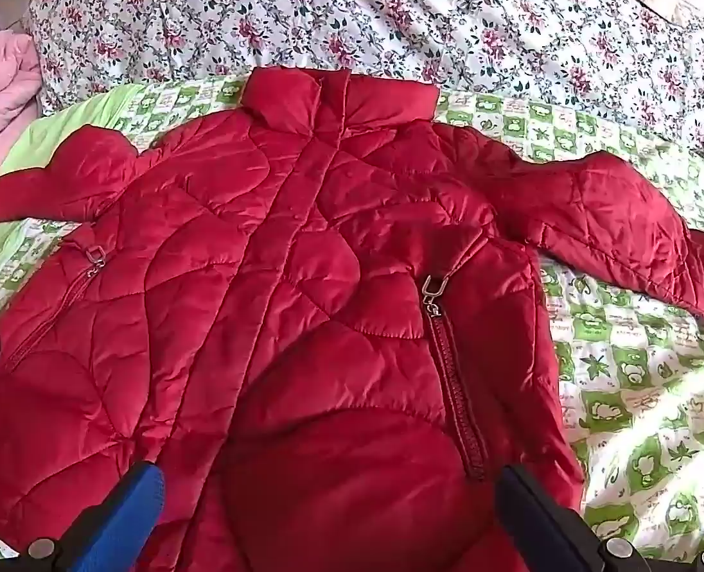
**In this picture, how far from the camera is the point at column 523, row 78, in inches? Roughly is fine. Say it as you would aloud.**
twenty inches

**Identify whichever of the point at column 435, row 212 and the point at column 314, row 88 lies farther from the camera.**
the point at column 314, row 88

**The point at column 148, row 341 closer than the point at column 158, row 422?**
no

